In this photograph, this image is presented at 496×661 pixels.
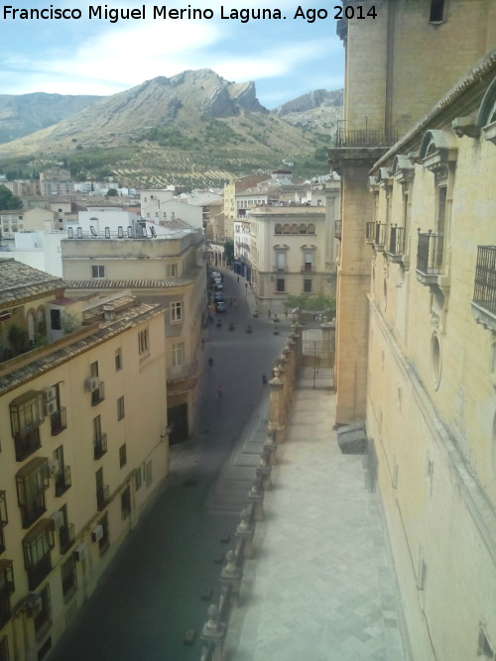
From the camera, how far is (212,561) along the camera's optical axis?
1956 centimetres

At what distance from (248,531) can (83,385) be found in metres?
6.36

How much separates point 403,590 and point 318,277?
4506cm

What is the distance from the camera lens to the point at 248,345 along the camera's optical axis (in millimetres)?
48156

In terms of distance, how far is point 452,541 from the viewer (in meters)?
8.11

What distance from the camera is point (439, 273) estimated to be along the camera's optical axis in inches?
370

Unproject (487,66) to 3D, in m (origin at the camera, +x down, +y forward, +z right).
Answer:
(-2.98, 6.86, 2.70)

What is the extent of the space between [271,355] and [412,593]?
109 feet

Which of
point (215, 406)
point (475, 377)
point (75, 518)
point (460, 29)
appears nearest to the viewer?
point (475, 377)

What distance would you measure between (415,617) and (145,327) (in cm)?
1471

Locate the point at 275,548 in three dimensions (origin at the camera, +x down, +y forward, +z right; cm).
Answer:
(587, 1636, 73)

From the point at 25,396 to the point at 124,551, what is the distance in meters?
8.60

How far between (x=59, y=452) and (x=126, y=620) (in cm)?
514

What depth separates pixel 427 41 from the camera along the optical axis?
21219mm

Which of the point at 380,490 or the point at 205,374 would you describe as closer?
the point at 380,490

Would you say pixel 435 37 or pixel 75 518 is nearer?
pixel 75 518

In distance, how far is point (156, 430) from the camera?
80.4 ft

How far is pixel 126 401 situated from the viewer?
69.5 feet

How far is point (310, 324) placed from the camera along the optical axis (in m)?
42.5

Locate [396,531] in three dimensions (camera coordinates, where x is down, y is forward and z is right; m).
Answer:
(4.66, 14.09, 3.44)

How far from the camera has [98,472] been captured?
18.8 m

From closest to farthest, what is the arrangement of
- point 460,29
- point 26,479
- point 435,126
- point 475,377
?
point 475,377 → point 435,126 → point 26,479 → point 460,29

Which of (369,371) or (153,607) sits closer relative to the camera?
(153,607)
